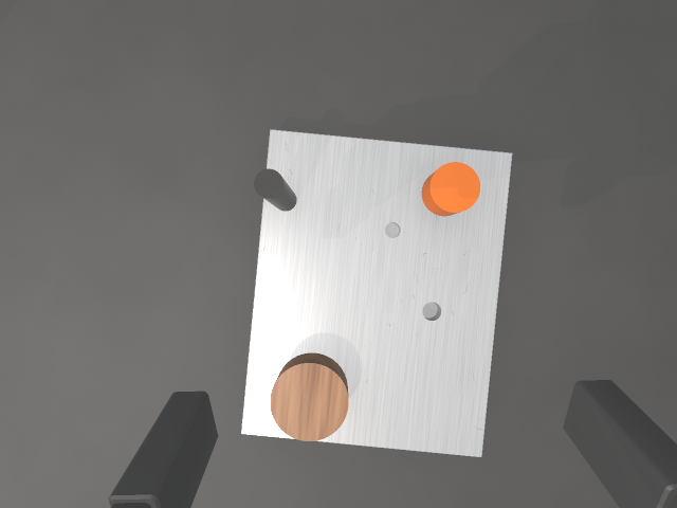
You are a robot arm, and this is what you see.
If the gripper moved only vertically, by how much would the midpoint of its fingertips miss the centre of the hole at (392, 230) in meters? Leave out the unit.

0.057

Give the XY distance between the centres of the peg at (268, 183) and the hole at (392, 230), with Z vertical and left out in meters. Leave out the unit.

0.059

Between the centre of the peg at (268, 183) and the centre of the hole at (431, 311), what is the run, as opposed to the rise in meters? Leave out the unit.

0.098

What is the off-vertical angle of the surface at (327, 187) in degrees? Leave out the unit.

90

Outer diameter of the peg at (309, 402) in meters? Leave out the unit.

0.038

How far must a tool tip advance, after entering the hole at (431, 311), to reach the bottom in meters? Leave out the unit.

0.007

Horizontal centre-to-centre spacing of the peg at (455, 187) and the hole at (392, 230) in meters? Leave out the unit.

0.034

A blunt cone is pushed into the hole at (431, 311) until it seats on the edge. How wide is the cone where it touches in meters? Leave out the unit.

0.010

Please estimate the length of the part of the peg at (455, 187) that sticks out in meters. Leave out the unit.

0.017

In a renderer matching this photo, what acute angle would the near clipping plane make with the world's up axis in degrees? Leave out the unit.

90

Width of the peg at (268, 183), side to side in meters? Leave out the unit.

0.012

